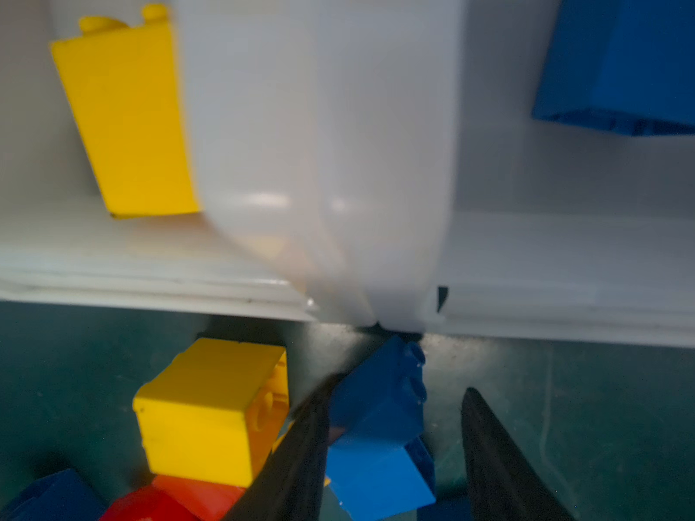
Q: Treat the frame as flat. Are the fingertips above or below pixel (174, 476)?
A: above
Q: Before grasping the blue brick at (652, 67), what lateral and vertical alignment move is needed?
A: right by 2.1 inches; up by 3.6 inches
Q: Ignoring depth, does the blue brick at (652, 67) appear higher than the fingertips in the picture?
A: yes
